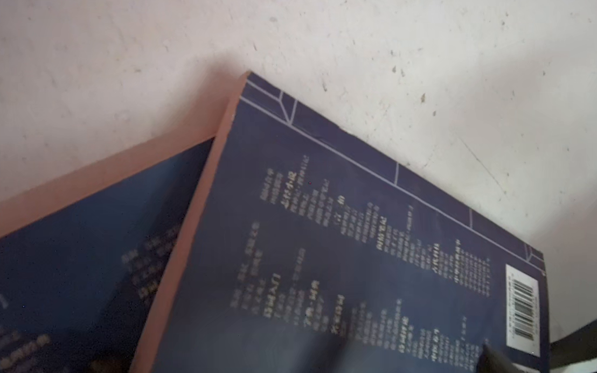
<question>Next: pixel [542, 349] or pixel [166, 42], which is closer to the camera? Answer in a sentence.</question>
<answer>Looking at pixel [542, 349] and pixel [166, 42], the camera sits closer to pixel [166, 42].</answer>
<question>Next: pixel [365, 188] or pixel [184, 189], which is closer to the camera? Answer in a sentence.</question>
<answer>Looking at pixel [365, 188] and pixel [184, 189], the camera sits closer to pixel [184, 189].</answer>
<question>Please report the distance between the lens and pixel [20, 70]. Answer in cm. Answer in a sentence.</question>
<answer>The camera's distance to pixel [20, 70] comes out to 9.2 centimetres.</answer>
